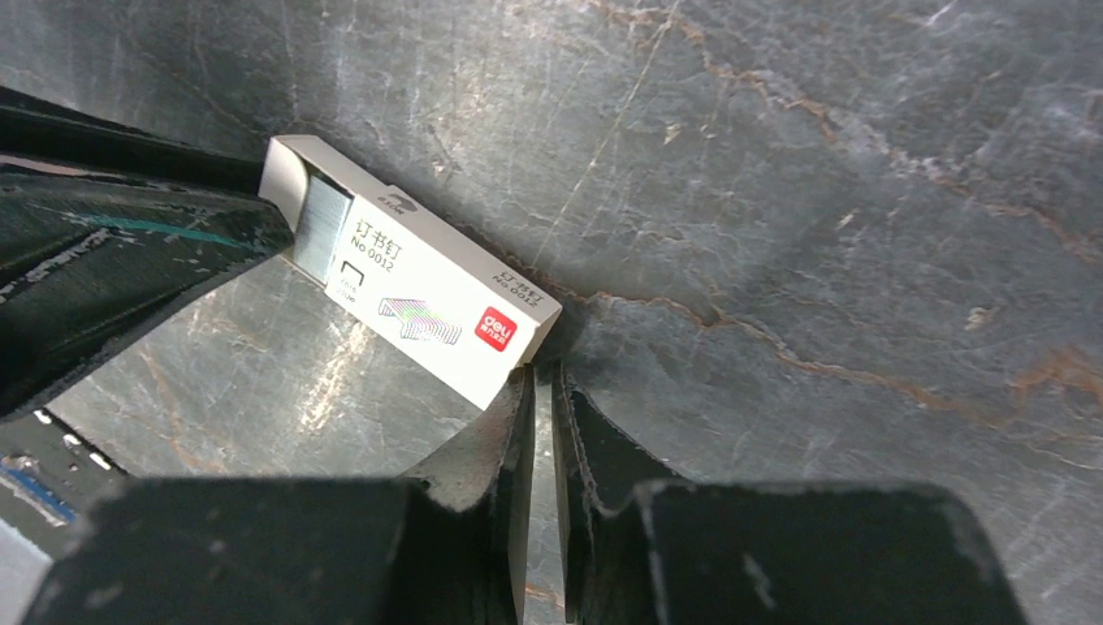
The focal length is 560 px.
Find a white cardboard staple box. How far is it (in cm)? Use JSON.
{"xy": [435, 293], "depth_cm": 13.5}
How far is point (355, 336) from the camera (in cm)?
17.2
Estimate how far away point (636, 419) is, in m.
0.150
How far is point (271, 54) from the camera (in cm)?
14.2
